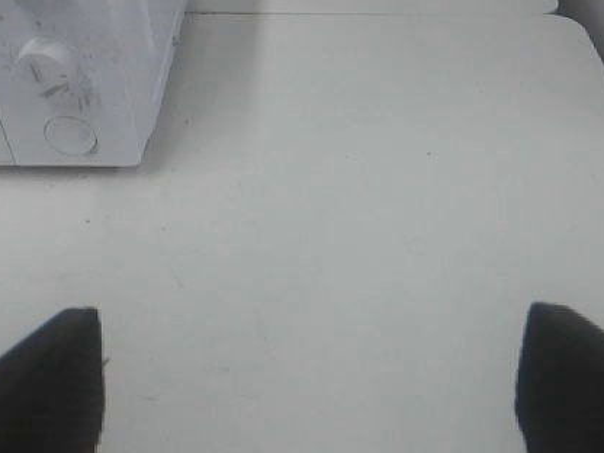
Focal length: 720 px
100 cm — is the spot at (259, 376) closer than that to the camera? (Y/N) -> Y
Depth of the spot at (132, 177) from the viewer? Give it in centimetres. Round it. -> 56 cm
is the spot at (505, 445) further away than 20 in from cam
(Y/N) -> N
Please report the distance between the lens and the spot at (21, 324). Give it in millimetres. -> 464 mm
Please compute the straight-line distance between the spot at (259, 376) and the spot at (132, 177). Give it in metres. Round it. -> 0.20 m
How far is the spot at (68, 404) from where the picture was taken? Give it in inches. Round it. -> 4 in
